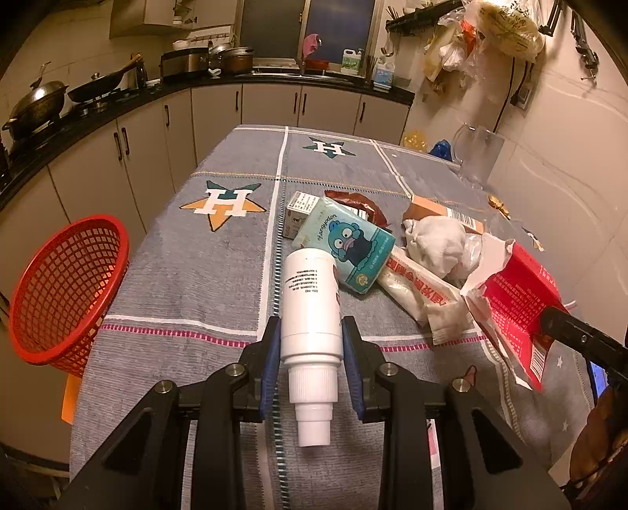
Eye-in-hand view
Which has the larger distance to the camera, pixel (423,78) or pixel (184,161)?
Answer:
pixel (184,161)
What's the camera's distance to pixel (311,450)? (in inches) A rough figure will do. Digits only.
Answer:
4
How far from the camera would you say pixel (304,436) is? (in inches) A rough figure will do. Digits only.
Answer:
3
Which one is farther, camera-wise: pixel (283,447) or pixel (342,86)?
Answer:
pixel (342,86)
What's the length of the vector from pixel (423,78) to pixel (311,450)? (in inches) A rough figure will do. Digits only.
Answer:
65
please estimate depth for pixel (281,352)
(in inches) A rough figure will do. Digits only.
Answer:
4
